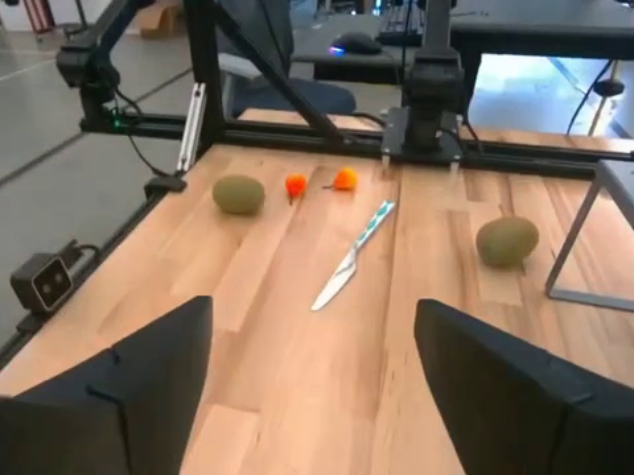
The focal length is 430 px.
Input: Would moving the gripper 200 millimetres in its pointing direction leave it still before the kiwi @ (506, 236)? Reply YES or NO.
Output: YES
Input: Left or right: where is the kiwi @ (506, 236) relative to the jaws?
Output: My answer: right.
